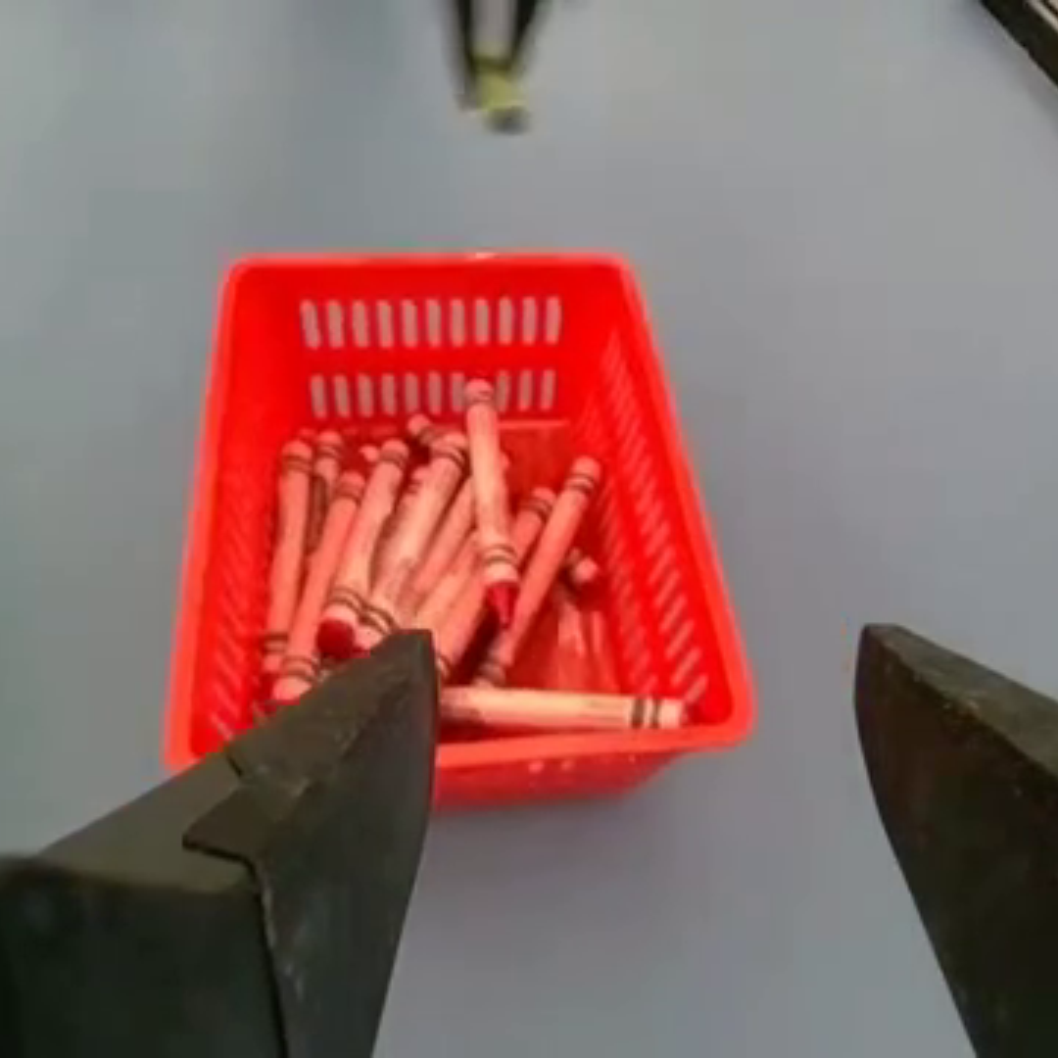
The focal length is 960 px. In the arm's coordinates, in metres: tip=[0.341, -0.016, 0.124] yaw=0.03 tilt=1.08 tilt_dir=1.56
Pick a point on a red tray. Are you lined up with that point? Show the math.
Red tray: at (456, 530)
Spot straight below the gripper: (557, 1002)
Error right in the image: about -0.030 m
Error up in the image: about 0.108 m
Image right, in the arm's axes = (cos(yaw), sin(yaw)) = (cos(0.03), sin(0.03)) = (1.000, 0.030)
Image up, in the arm's axes = (-sin(yaw), cos(yaw)) = (-0.030, 1.000)
Move = error right * image right + error up * image up = -0.030 * (1.000, 0.030) + 0.108 * (-0.030, 1.000) = (-0.033, 0.107) m
Target = tip + move = (0.341, -0.016) + (-0.033, 0.107) = (0.308, 0.091) m
Distance to move = sqrt((-0.033)^2 + 0.107^2) = 0.112 m
Lined up (within 0.02 m)? 0.112 >= 0.02, so no
